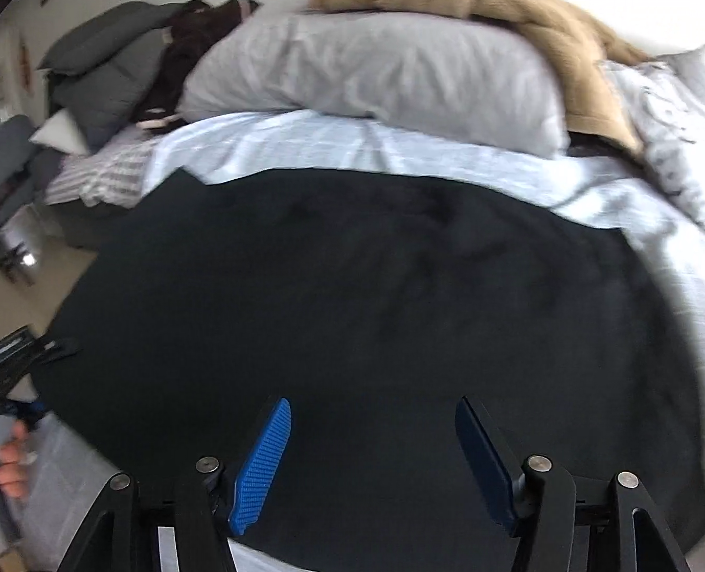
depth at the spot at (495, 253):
23.6 centimeters.
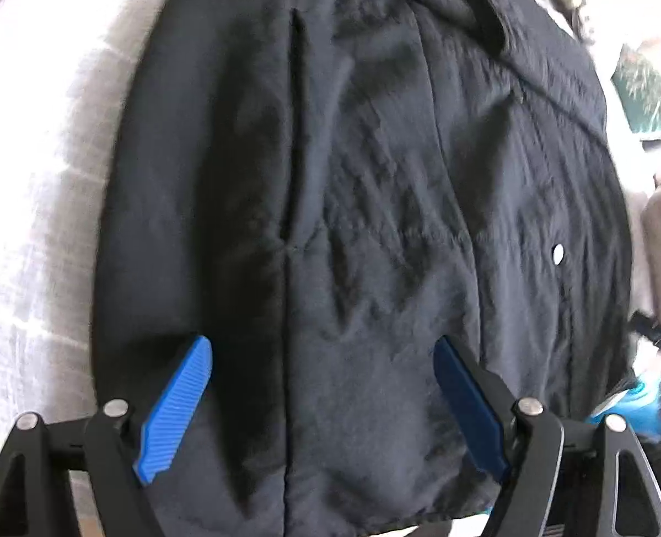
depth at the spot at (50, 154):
10.4 centimeters.
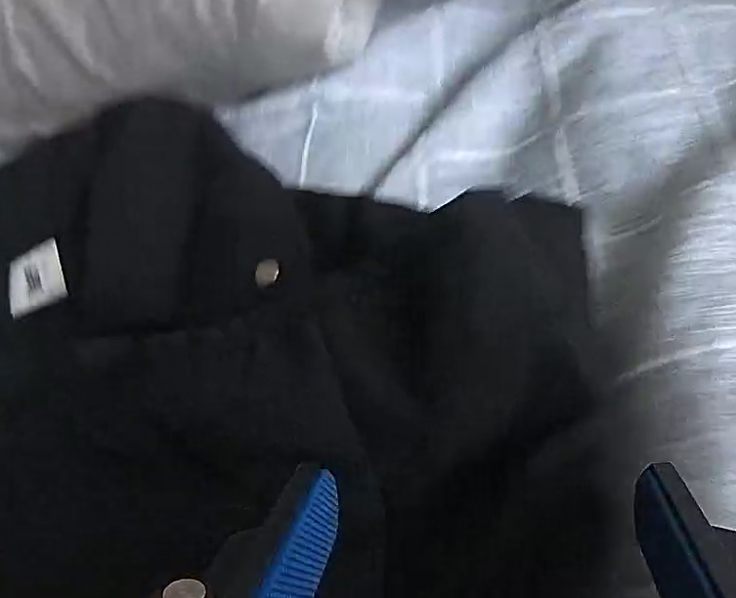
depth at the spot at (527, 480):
15.3 centimeters.
